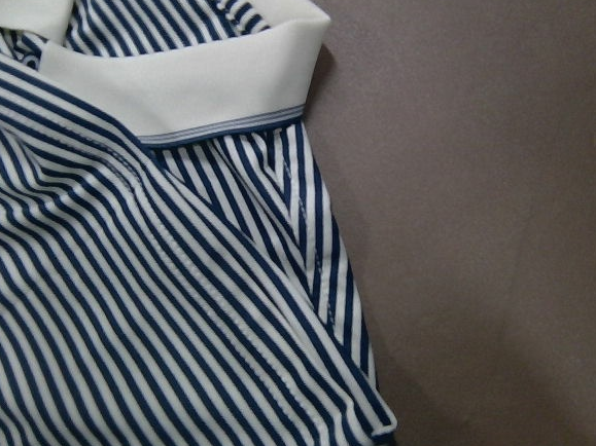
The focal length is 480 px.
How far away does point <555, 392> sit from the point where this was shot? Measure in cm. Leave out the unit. 15.8
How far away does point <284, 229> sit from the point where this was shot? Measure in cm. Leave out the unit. 17.7
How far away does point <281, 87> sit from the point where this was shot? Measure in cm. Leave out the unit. 18.7
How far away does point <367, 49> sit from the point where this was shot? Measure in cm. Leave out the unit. 19.5
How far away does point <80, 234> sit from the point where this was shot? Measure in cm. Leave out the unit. 19.1
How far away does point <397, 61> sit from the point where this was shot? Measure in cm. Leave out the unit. 19.3
